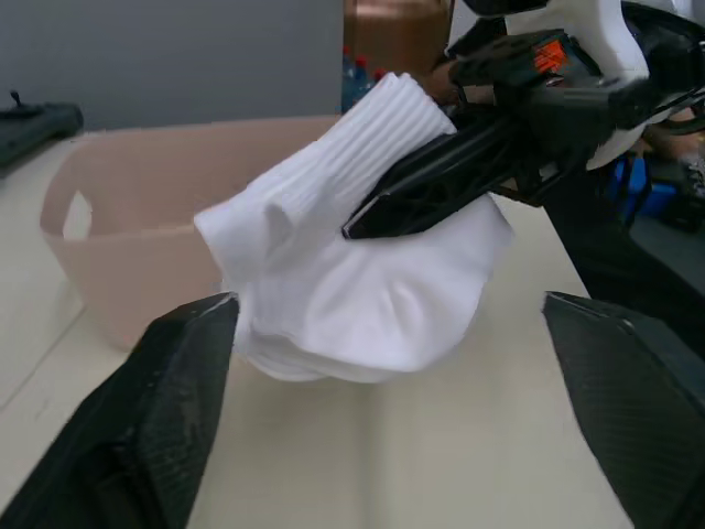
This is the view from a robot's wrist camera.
[request] depth of the point at (x=480, y=207)
[cm]
[reply] 17.1 cm.
[request] depth of the point at (x=205, y=405)
[cm]
[reply] 7.7 cm.
[request] depth of the point at (x=397, y=442)
[cm]
[reply] 24.5 cm.
[request] depth of the point at (x=176, y=374)
[cm]
[reply] 6.6 cm.
[request] depth of the point at (x=487, y=237)
[cm]
[reply] 17.2 cm.
